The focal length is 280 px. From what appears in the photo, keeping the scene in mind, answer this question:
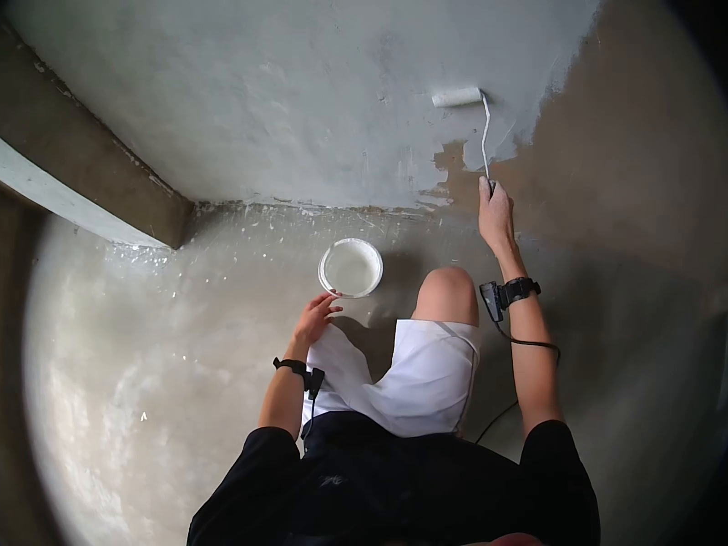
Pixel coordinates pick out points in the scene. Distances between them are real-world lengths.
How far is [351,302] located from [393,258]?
21.3cm

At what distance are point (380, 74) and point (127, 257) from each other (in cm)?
133.6

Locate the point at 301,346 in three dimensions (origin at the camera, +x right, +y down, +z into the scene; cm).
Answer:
(-14.5, 17.3, 63.2)

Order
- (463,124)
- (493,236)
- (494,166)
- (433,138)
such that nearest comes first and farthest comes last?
(493,236)
(463,124)
(433,138)
(494,166)

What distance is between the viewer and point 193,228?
1.030 meters

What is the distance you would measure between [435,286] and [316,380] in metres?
0.344

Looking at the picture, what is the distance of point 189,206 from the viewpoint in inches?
39.92

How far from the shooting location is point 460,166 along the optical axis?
2.205 feet

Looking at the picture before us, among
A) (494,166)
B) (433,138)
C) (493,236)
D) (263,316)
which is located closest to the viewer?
(493,236)

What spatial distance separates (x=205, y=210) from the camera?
1.044m

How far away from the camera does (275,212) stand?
1028mm

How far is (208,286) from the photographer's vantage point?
955 mm

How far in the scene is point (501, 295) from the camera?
1.466 feet

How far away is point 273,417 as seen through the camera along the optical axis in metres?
0.421

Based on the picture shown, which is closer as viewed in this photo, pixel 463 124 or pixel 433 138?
pixel 463 124

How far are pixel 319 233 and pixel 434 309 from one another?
0.666m

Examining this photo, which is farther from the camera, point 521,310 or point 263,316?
point 263,316

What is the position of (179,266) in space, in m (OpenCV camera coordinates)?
(-0.769, -0.027, 0.985)

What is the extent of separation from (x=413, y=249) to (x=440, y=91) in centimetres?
61.5

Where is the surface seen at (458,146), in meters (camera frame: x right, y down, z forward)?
(0.235, -0.303, 0.601)

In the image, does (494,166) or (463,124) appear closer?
(463,124)

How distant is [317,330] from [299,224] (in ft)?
1.546

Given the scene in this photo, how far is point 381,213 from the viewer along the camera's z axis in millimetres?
1022
